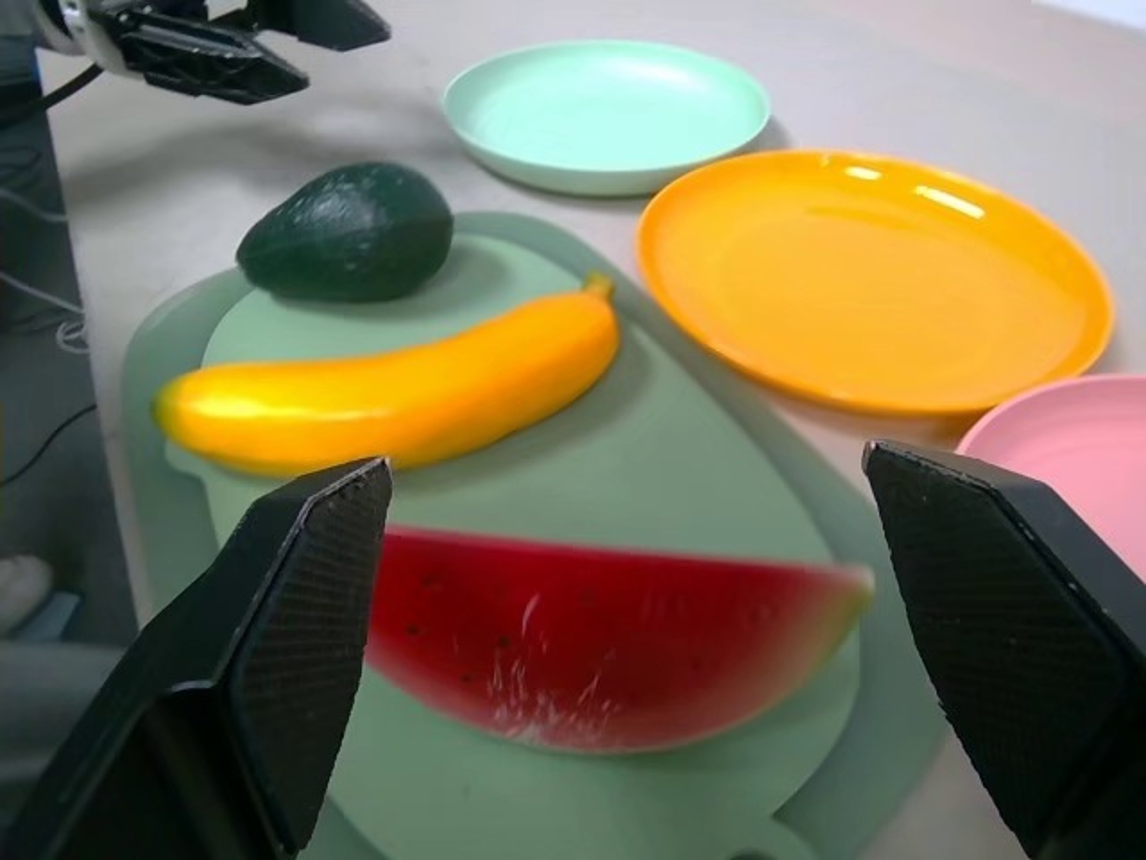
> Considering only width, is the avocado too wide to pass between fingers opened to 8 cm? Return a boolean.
false
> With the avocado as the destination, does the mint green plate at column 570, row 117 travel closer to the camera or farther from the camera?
closer
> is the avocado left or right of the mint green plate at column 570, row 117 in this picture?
left
